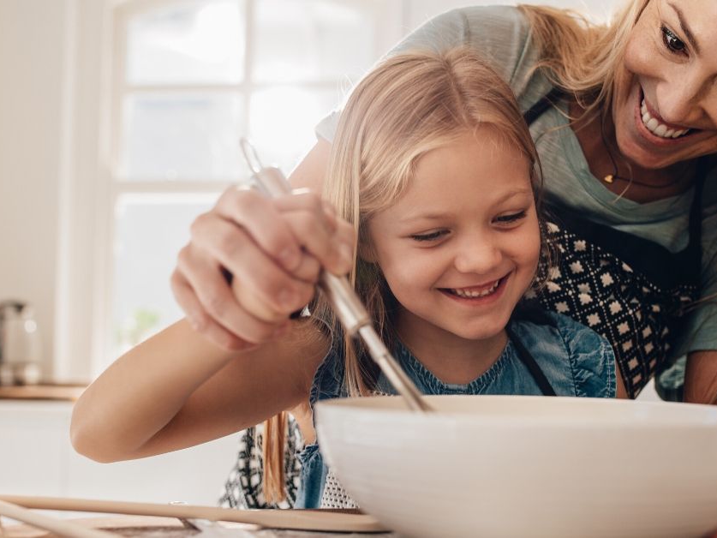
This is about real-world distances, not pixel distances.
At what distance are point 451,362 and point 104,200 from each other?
2.20m

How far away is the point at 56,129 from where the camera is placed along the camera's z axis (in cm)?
290

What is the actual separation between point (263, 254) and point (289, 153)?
2.39 meters

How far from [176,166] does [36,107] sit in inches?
18.4

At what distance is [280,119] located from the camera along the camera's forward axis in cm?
291

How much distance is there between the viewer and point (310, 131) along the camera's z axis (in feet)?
9.52

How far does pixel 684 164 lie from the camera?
3.75 ft

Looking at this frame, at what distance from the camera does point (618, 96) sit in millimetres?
1057

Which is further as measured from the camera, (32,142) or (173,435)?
(32,142)

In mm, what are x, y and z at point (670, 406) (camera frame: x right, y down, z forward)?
(203, 90, 585)

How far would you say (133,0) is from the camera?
2.97m

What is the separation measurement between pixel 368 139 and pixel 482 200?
0.15 metres

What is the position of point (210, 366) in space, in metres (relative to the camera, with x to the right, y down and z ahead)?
(-0.12, 0.08, 0.73)

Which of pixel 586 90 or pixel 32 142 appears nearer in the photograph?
pixel 586 90

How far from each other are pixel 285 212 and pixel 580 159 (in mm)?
653

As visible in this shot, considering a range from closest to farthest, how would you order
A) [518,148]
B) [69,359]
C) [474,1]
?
[518,148] → [474,1] → [69,359]

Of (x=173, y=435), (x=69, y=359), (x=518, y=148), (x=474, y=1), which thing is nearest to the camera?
(x=173, y=435)

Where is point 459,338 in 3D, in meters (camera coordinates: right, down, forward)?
(0.11, 0.08, 1.02)

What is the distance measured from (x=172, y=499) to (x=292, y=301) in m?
1.89

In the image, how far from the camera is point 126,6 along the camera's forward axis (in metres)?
2.98

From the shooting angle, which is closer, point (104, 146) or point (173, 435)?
point (173, 435)

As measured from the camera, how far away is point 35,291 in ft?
9.55

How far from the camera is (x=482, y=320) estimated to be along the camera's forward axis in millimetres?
918
